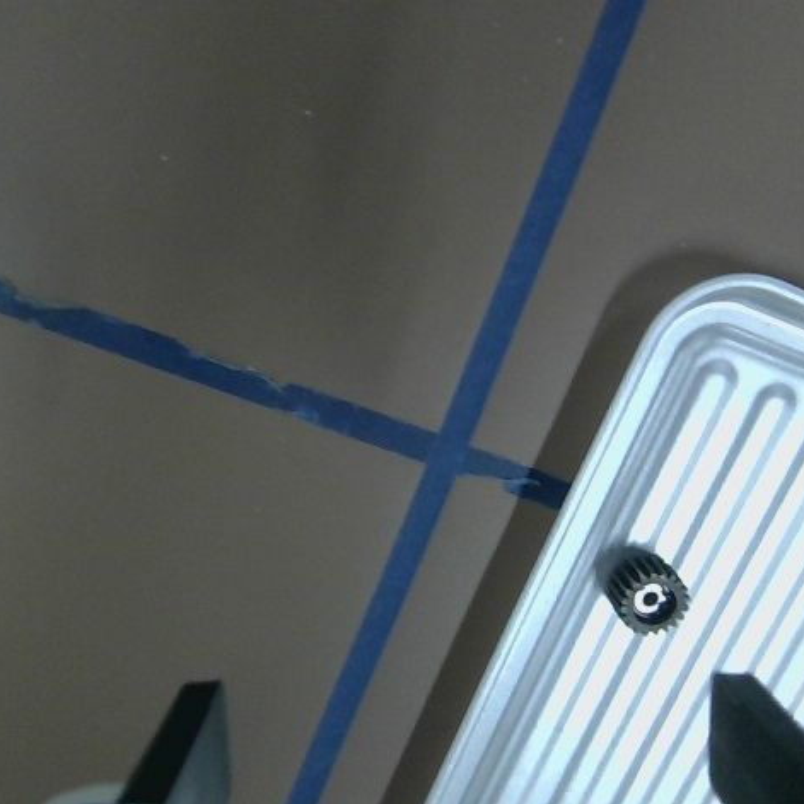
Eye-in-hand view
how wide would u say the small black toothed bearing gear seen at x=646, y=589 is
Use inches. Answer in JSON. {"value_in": 0.8}
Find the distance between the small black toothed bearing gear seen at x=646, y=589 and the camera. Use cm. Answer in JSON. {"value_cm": 23.1}
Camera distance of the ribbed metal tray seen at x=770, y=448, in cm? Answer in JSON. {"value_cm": 23.3}
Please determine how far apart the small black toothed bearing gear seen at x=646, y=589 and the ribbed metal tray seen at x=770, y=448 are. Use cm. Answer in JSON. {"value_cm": 5.5}
